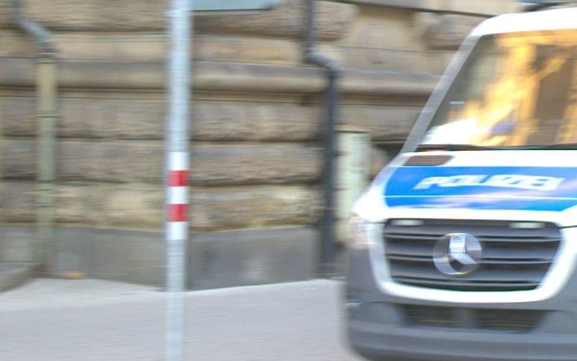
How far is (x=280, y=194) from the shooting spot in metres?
16.7

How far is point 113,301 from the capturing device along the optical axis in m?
15.0

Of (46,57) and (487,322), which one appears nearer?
(487,322)

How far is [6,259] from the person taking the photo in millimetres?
16271

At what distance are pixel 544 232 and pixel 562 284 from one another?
270 millimetres

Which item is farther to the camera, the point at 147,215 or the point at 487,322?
the point at 147,215

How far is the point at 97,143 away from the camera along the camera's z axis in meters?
16.9

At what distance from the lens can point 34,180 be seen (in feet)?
55.0

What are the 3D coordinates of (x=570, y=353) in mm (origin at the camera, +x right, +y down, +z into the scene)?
(1356, 828, 8763)

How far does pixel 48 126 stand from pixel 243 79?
1.94 meters

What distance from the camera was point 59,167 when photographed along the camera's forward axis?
16.6 metres

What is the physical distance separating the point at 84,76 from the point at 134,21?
0.68m

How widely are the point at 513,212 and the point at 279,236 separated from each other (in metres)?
7.74

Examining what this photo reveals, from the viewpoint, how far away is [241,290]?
53.1 ft

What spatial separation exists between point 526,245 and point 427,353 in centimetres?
71

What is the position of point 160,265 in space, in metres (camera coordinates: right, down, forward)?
(-1.13, 0.74, 16.28)

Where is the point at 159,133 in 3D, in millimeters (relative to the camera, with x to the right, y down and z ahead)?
(-1150, -418, 16321)

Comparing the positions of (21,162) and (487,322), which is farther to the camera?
(21,162)

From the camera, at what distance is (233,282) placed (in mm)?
16130

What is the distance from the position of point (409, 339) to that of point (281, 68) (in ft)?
25.8

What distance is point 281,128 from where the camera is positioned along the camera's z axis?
54.6ft
